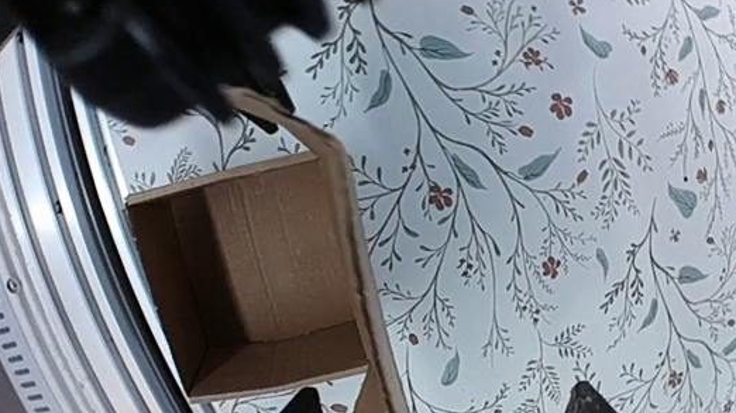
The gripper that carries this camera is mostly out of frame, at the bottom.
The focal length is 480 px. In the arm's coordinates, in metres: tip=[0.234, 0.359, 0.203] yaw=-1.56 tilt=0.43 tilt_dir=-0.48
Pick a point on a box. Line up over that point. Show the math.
Box: at (255, 257)
Going straight down, the gripper lands at: (372, 233)
Error right in the picture ≈ -0.070 m
Error up in the picture ≈ -0.010 m
Picture right, in the arm's axes = (cos(yaw), sin(yaw)) = (cos(-1.56), sin(-1.56)) = (0.011, -1.000)
Picture up, in the arm's axes = (-sin(yaw), cos(yaw)) = (1.000, 0.011)
Move = error right × picture right + error up × picture up = -0.070 × (0.011, -1.000) + (-0.010) × (1.000, 0.011) = (-0.011, 0.070) m
Target = tip + move = (0.234, 0.359) + (-0.011, 0.070) = (0.223, 0.429) m
Length of the move = √((-0.011)² + 0.070²) = 0.071 m
Lined up before moving (within 0.02 m)? 0.071 ≥ 0.02, so no
